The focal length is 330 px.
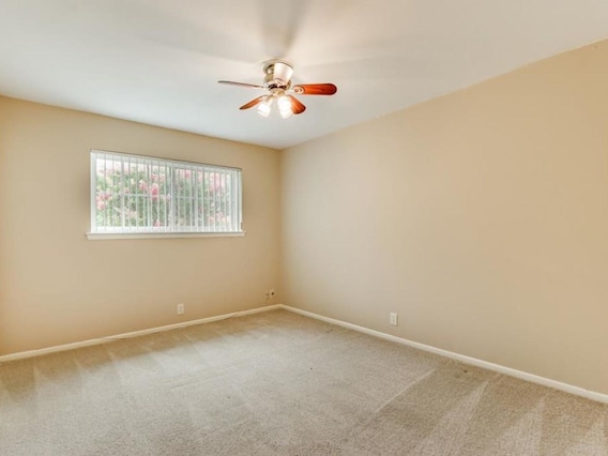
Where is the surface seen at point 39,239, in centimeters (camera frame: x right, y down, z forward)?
(-252, 11, 313)

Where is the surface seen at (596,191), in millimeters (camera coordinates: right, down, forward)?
(1984, -250, 2308)

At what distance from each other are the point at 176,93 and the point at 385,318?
119 inches

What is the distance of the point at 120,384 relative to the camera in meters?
2.53

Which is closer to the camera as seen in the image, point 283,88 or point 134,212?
point 283,88

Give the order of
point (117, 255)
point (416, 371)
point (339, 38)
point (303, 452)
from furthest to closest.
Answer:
point (117, 255) → point (416, 371) → point (339, 38) → point (303, 452)

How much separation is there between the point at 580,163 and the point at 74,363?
4.32m

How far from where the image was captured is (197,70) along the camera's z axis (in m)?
2.57

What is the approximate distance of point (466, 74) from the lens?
2.70 metres

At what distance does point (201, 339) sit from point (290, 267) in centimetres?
170

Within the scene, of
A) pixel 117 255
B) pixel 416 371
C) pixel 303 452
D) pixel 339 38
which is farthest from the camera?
pixel 117 255

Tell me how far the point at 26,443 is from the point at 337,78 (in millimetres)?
3179

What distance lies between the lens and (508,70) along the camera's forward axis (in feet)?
8.71

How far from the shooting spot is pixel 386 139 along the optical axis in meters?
3.58

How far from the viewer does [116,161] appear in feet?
11.8

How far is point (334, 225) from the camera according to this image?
416 cm

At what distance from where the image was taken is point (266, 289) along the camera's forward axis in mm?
4845

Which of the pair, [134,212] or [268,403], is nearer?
[268,403]

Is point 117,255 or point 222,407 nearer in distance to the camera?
point 222,407

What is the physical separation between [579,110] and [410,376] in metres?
2.30

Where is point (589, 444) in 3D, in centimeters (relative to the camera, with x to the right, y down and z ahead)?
(157, 119, 187)

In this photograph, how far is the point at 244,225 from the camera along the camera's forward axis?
4.64 meters

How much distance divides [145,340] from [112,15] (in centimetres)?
295
